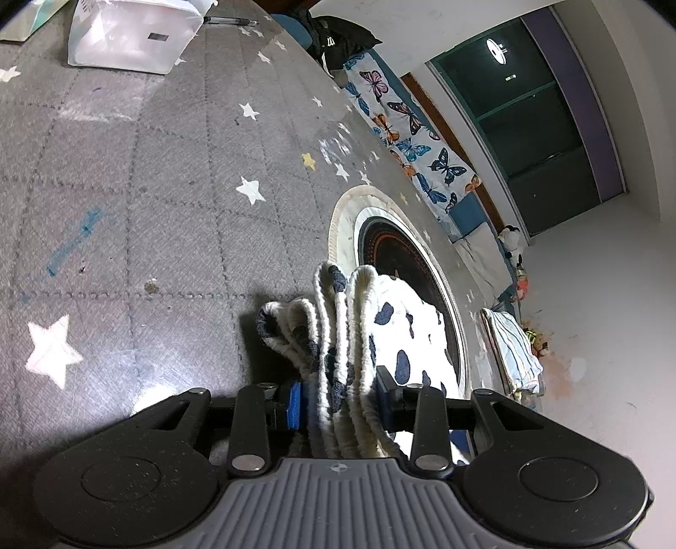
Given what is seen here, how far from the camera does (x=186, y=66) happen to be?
0.635 feet

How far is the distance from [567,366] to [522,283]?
34.96 inches

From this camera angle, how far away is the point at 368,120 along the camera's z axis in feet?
5.37

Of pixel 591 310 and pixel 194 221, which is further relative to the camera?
pixel 591 310

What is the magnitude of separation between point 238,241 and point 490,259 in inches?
91.22

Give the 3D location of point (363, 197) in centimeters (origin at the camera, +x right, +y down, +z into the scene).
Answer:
(2.9, -12.0, 37.0)

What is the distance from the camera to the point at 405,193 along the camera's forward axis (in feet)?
1.72

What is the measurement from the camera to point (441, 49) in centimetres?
150.0

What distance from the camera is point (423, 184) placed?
1.88 m

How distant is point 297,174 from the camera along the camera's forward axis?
26.5cm

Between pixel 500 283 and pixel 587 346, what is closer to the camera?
pixel 587 346

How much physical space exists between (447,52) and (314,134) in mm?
2664

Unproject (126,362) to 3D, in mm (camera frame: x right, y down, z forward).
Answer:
(-87, 27, 105)

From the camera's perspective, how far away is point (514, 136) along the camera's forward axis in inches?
90.79

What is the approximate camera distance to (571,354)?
1.82m

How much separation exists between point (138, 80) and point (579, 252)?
3.22m

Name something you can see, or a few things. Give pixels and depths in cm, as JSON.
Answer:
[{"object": "bunched elastic waistband", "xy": [338, 321], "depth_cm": 13.8}]

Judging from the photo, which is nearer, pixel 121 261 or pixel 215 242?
pixel 121 261
